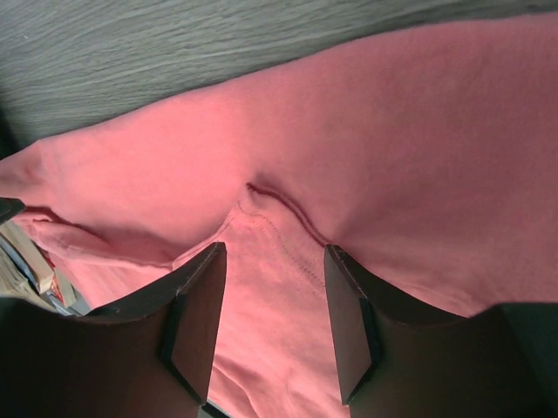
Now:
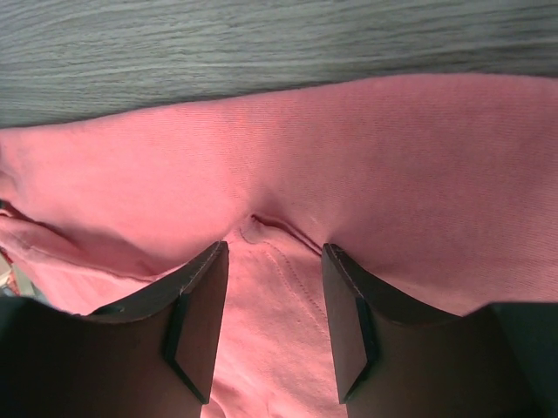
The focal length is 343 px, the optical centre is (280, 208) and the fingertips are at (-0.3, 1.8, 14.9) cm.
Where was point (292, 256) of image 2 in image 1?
[285, 229]
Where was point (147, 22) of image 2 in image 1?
[156, 23]
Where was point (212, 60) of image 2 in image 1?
[211, 50]
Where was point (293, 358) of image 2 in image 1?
[298, 326]
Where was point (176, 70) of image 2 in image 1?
[182, 64]
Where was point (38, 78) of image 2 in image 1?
[69, 88]
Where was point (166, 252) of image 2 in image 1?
[183, 238]
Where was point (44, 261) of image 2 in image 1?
[79, 257]
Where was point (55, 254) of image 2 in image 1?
[88, 250]
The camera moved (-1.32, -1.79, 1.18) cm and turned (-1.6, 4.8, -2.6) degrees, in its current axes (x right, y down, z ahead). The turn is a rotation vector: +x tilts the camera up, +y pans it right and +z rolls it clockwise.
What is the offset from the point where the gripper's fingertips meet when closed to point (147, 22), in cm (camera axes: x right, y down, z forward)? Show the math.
Same point in image 1: (156, 23)
Lens distortion: small
Corrected for the turn = (156, 23) rotated by (1.6, -4.8, 2.6) degrees = (129, -3)
Disparity in y = -3 - 22 = -25 px
Pixels from centre = -3 - 208 = -211 px
Depth = (focal length × move down - pixels from centre × move ahead) / disparity = (343 × (-1.79) - (-211) × 1.18) / (-25) = (-613.97 - (-248.98)) / (-25) = -364.99 / (-25) = 14.6 cm
Right of the camera ≈ -5.7 cm
Down from the camera ≈ -8.1 cm
Offset = (right, down, depth) - fingertips = (-5.7, -8.1, 14.6) - (-0.3, 1.8, 14.9) = (-5.4, -9.9, -0.3) cm
Between the fingers? no
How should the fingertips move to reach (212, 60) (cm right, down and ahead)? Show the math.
Same point in image 1: (211, 50)
Lens distortion: small
Corrected for the turn = (211, 50) rotated by (1.6, -4.8, 2.6) degrees = (187, 31)
Disparity in y = 31 - 60 = -29 px
Pixels from centre = 31 - 208 = -177 px
Depth = (focal length × move down - pixels from centre × move ahead) / disparity = (343 × (-1.79) - (-177) × 1.18) / (-29) = (-613.97 - (-208.86)) / (-29) = -405.11 / (-29) = 14.0 cm
Right of the camera = (x - centre x) × depth / focal length = (212 - 280) × 14.0 / 343 = -2.8 cm
Down from the camera = (y - centre y) × depth / focal length = (60 - 208) × 14.0 / 343 = -6.0 cm
Offset = (right, down, depth) - fingertips = (-2.8, -6.0, 14.0) - (-0.3, 1.8, 14.9) = (-2.5, -7.8, -0.9) cm
Between the fingers? no
